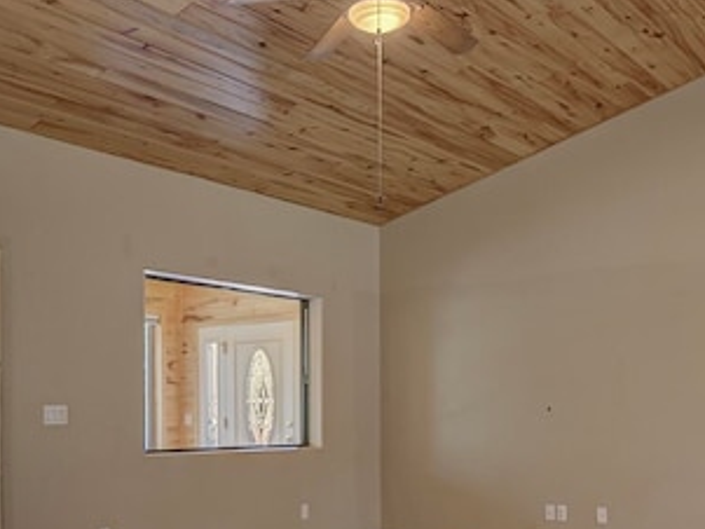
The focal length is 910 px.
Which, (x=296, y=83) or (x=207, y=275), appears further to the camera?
(x=207, y=275)

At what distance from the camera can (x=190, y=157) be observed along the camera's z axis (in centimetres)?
599

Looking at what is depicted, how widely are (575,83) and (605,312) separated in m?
1.69

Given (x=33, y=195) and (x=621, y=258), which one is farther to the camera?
(x=621, y=258)

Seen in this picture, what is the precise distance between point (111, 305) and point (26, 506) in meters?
1.33

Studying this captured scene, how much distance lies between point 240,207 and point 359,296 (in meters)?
1.51

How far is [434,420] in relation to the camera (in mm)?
7406

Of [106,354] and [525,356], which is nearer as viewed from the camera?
[106,354]

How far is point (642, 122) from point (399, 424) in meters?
3.02

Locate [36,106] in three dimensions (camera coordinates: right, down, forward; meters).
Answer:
(-1.72, -0.85, 5.02)

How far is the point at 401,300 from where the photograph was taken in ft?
25.3

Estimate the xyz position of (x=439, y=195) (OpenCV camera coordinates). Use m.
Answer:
(0.70, -0.55, 7.51)

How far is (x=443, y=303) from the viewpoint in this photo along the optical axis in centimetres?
749

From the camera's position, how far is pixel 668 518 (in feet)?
20.6

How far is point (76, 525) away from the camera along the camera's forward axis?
5.27m

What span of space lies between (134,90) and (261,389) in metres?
4.23

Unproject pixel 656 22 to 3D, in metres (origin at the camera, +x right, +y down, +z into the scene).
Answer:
(1.79, -1.42, 5.57)

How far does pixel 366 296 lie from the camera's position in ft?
25.4

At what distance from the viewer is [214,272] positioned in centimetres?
638

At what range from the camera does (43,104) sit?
5.00m

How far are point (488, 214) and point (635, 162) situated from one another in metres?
1.18
